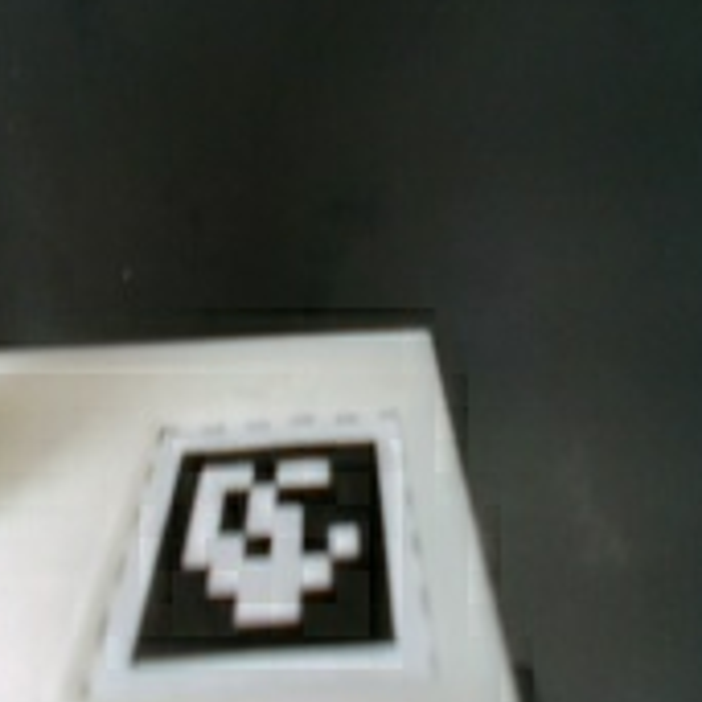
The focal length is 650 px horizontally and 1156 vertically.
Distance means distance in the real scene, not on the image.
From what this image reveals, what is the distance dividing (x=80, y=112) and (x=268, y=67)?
3.8 centimetres

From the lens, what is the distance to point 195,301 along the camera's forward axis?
5.33 inches

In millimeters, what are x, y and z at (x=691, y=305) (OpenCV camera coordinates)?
(70, -5, 135)

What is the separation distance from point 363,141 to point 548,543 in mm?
66

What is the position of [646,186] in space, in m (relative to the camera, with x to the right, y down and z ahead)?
(0.059, -0.018, 0.130)

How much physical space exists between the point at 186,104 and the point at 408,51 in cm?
4.4

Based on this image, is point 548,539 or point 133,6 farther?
point 548,539

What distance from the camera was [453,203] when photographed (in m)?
0.131

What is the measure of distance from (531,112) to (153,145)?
74 mm

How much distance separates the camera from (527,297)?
0.135 metres

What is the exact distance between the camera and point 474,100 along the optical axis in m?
0.127

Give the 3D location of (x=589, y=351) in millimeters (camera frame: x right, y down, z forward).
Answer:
(50, 0, 137)

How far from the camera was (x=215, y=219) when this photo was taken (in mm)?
132

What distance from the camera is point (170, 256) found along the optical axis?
0.133 meters

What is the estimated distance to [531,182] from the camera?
0.426ft

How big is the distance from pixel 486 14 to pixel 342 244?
0.122 ft

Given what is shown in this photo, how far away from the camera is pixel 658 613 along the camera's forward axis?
0.150 meters

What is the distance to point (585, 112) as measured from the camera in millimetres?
127

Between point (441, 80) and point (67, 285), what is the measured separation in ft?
0.262
